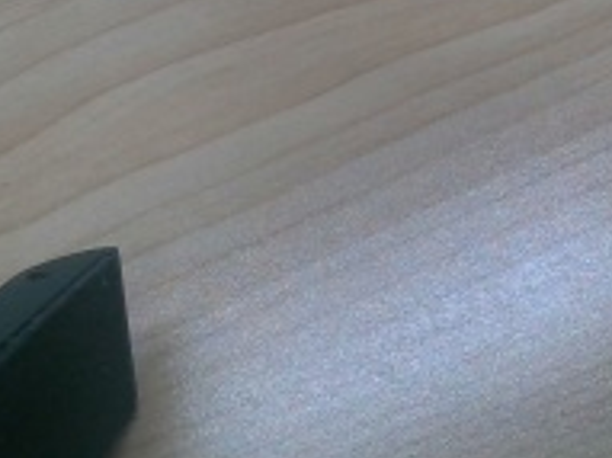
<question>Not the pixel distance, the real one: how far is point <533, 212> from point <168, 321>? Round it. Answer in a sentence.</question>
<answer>Point <533, 212> and point <168, 321> sit about 7 centimeters from each other.</answer>
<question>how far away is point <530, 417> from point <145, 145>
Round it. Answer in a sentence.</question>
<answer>Point <145, 145> and point <530, 417> are 10 centimeters apart.</answer>
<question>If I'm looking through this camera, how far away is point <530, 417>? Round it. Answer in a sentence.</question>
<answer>Looking through the camera, point <530, 417> is about 12 centimeters away.</answer>
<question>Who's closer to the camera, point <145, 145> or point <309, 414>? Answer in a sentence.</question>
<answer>Point <145, 145> and point <309, 414> differ in depth, and the closer of them is point <309, 414>.</answer>
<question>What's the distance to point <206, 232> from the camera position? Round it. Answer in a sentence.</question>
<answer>Relative to the camera, point <206, 232> sits at a depth of 14 centimeters.</answer>
